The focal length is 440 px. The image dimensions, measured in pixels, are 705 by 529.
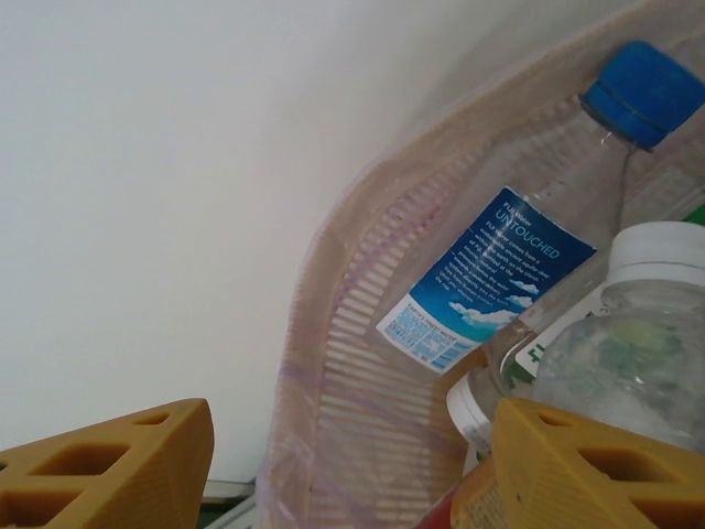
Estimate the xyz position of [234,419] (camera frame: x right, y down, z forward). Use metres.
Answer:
(-0.161, 0.218, 0.600)

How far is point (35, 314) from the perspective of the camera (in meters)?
0.386

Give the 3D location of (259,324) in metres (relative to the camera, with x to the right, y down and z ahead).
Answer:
(-0.096, 0.067, 0.463)

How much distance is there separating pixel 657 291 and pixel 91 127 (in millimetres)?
320

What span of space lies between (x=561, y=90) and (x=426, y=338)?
115mm

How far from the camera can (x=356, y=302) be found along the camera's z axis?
0.241m

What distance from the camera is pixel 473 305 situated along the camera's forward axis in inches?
6.85

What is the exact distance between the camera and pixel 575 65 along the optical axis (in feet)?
0.523

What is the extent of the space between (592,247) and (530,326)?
0.146ft

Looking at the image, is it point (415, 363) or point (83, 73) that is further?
point (83, 73)

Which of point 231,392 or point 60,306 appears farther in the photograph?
point 231,392

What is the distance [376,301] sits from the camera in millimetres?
246

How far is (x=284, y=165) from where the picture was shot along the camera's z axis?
0.331 metres

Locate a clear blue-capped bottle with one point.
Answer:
(496, 277)

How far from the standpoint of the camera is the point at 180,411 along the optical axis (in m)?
0.084

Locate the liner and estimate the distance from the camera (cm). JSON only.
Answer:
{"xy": [320, 330], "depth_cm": 22.9}

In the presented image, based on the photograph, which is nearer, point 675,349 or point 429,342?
point 675,349

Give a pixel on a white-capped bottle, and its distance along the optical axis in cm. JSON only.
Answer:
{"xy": [633, 353], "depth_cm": 15.1}

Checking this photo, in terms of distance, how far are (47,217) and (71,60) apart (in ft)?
0.412

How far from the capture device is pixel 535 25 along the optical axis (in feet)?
0.956
